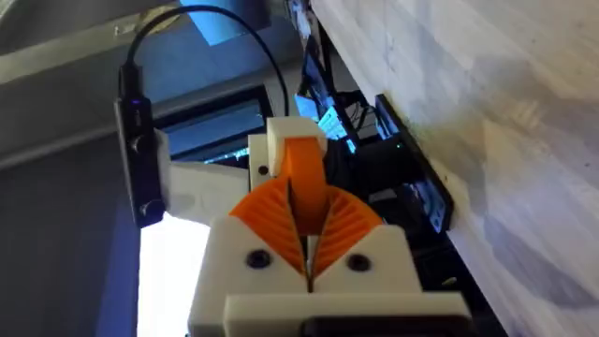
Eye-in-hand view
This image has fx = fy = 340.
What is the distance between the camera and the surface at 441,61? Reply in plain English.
The depth of the surface at 441,61 is 0.30 m.
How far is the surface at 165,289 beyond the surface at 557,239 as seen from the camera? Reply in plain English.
The front-to-back separation from the surface at 557,239 back to the surface at 165,289 is 1.48 m.
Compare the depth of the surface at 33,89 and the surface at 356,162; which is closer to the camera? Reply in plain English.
Of the two, the surface at 33,89 and the surface at 356,162, the one nearest the camera is the surface at 356,162.
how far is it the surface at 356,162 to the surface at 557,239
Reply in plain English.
The surface at 356,162 and the surface at 557,239 sit about 0.22 m from each other.
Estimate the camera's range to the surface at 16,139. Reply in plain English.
From the viewpoint of this photo, the surface at 16,139 is 1.83 m away.
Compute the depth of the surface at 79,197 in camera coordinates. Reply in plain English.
The range from the camera to the surface at 79,197 is 1.80 m.
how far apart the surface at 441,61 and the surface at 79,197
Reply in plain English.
The straight-line distance between the surface at 441,61 and the surface at 79,197 is 2.01 m.
